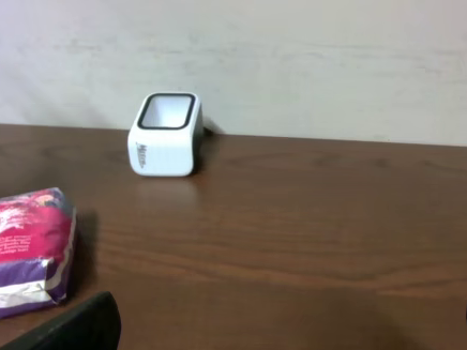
What lateral offset do the fingertips have to make up to be aligned with the white desktop scanner (inches)?
6.4in left
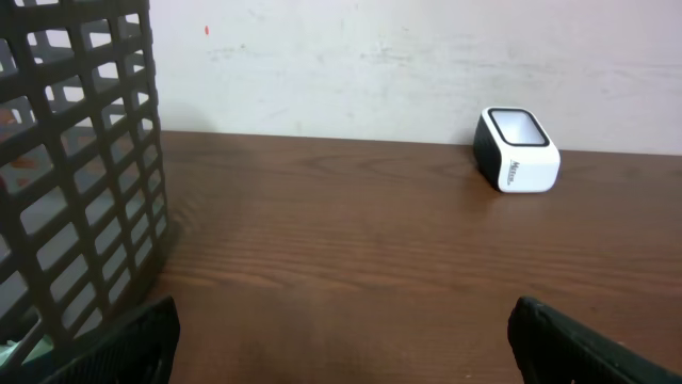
What lateral offset do the fingertips have to make up to be aligned with the white desktop scanner (inches)?
9.1in right
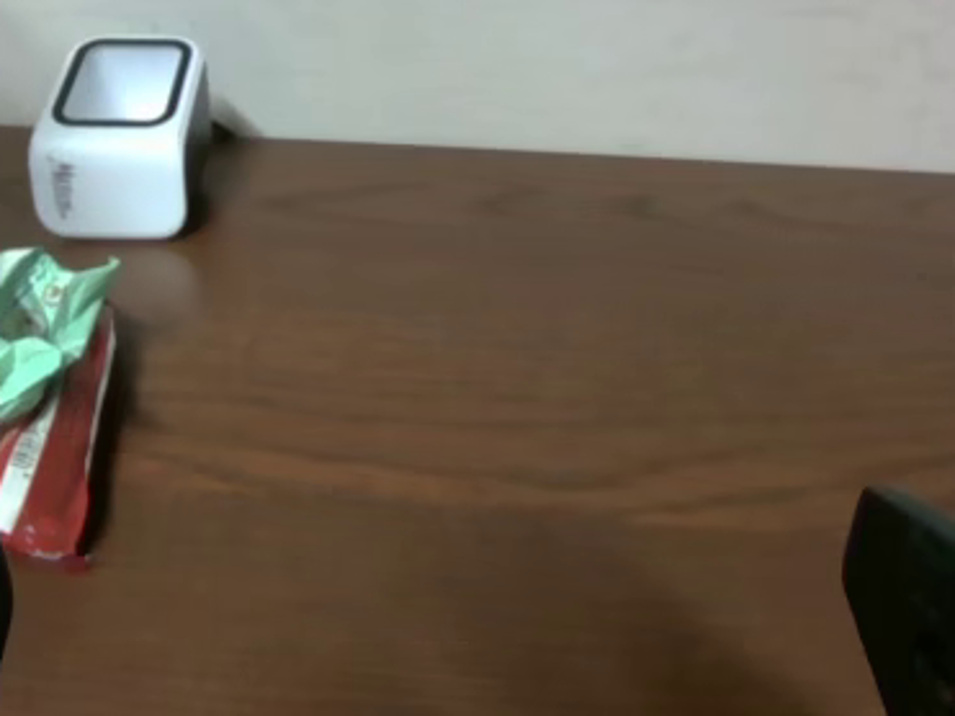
What lateral offset do the fingertips have to make up to be aligned with the white desktop scanner (inches)?
6.4in left
